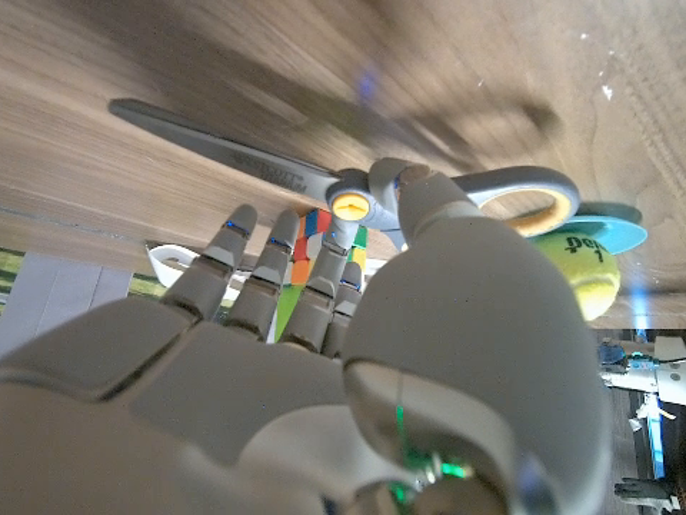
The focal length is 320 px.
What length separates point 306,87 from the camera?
0.141 meters

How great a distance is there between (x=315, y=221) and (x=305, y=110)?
0.363ft

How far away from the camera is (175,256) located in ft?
1.340

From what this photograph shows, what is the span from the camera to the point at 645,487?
1491 millimetres

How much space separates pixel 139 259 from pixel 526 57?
1.789 feet

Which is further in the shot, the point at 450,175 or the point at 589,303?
the point at 589,303

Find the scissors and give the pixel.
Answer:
(307, 172)

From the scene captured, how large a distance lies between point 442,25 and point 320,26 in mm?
42

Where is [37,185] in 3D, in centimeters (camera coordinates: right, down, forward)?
(-24.9, -5.4, 26.0)

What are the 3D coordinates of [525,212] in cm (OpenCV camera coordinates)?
(13.3, -3.0, 23.5)

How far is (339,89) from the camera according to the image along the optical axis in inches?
5.53

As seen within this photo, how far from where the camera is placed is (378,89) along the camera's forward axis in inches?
5.47

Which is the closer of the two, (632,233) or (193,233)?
(632,233)

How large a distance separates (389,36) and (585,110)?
0.093 meters

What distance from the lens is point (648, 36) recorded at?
0.109m

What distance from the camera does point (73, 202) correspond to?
0.290m

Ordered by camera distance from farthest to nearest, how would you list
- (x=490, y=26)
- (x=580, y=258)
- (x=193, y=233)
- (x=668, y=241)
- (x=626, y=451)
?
(x=626, y=451), (x=193, y=233), (x=668, y=241), (x=580, y=258), (x=490, y=26)

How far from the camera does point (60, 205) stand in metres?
0.300
